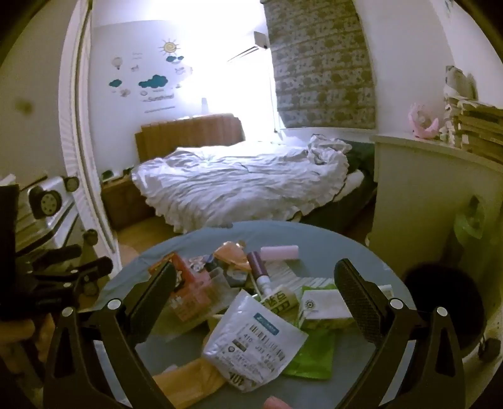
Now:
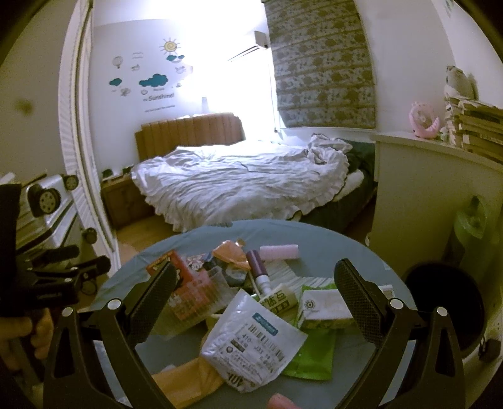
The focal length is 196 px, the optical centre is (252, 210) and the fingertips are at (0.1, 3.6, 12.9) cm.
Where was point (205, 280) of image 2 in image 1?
[207, 281]
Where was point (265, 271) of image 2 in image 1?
[266, 271]
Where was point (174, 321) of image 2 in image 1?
[175, 322]
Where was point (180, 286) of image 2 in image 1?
[182, 287]
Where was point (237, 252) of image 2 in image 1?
[238, 253]
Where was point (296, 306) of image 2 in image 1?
[297, 307]
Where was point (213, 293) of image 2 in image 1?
[215, 294]
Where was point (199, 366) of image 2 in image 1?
[200, 366]
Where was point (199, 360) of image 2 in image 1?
[201, 360]
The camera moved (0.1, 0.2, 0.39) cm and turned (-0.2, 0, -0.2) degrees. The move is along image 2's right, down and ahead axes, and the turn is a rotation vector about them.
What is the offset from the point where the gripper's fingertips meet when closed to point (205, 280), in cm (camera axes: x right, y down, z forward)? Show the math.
Match in image 1: (207, 281)
Lens distortion: small
Corrected for the turn = (207, 281) rotated by (0.2, 0, 0.2) degrees = (207, 280)
Shift in x = 207 - 205 = 2 px, too small to triangulate
Depth by eye ≈ 23.9 cm
Right of the camera ≈ -6.1 cm
Down from the camera ≈ 9.1 cm
From the fingertips = (right, down, depth) - fingertips = (-6.1, 9.1, 23.9) - (0.1, 3.6, 12.9) = (-6.2, 5.5, 11.0) cm
Between the fingers? no
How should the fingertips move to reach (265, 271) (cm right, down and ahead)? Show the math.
Match in image 1: (266, 271)
Lens distortion: small
Corrected for the turn = (266, 271) rotated by (0.2, 0, 0.2) degrees = (266, 270)
Shift in x = 266 - 265 = 1 px, too small to triangulate
Depth by eye ≈ 31.1 cm
Right of the camera ≈ 2.1 cm
Down from the camera ≈ 9.9 cm
From the fingertips = (right, down, depth) - fingertips = (2.1, 9.9, 31.1) - (0.1, 3.6, 12.9) = (2.0, 6.3, 18.2) cm
Between the fingers? no
